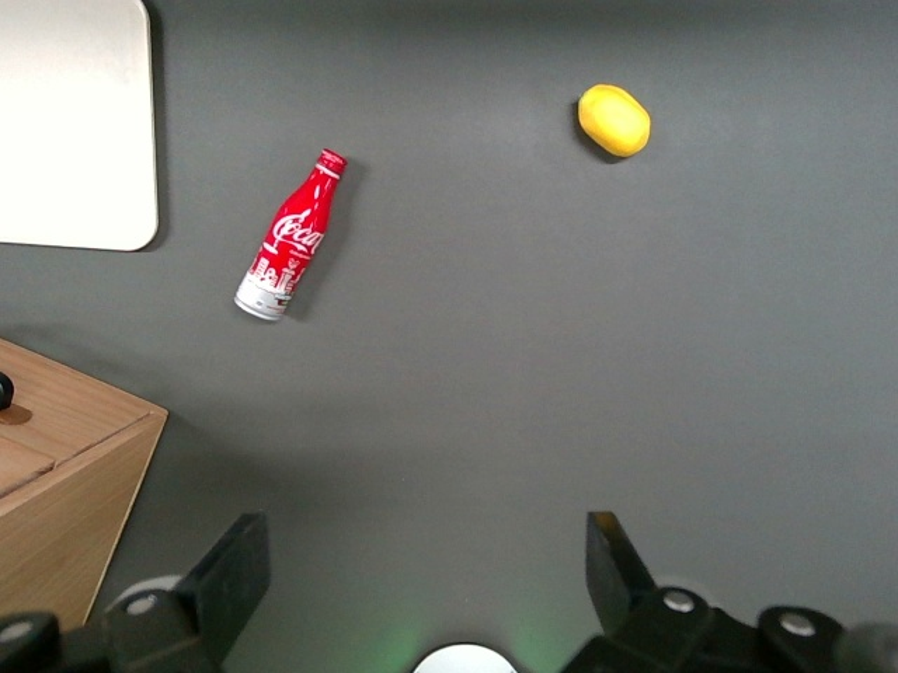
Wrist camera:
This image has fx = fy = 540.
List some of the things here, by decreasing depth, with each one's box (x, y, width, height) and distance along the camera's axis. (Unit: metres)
1. white rectangular tray: [0, 0, 157, 251]; 0.575 m
2. red coca-cola bottle: [234, 149, 113, 172]; 0.549 m
3. yellow lemon: [578, 84, 73, 73]; 0.536 m
4. wooden box: [0, 341, 167, 289]; 0.493 m

